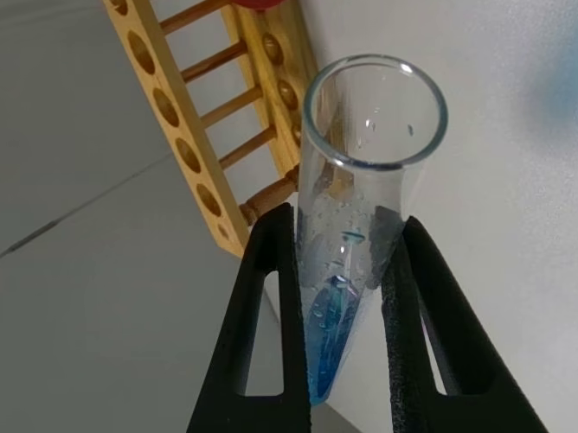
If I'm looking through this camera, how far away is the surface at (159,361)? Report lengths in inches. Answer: About 23.8 in
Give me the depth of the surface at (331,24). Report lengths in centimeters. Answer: About 29.8 cm
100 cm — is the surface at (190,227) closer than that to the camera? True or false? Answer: True
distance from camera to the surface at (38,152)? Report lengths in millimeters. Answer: About 470 mm
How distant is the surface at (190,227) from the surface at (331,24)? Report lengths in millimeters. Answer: About 329 mm
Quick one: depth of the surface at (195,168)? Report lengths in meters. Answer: About 0.321 m
